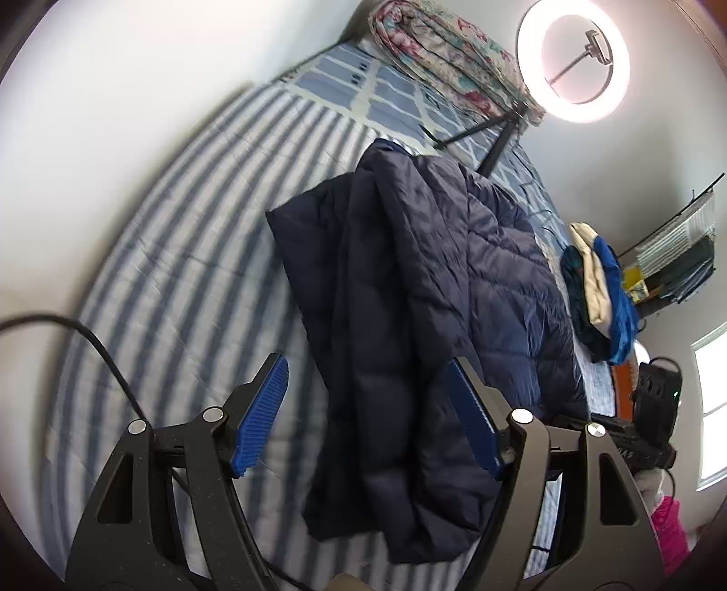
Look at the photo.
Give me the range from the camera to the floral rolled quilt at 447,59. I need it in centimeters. 66.4 cm
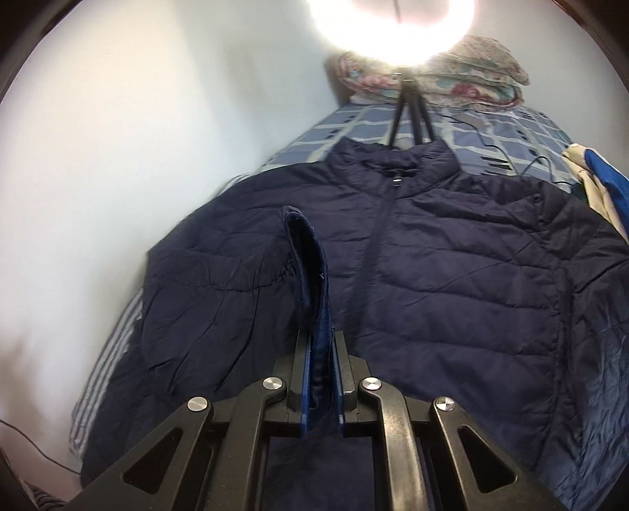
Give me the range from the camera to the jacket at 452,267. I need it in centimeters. 19.3 cm
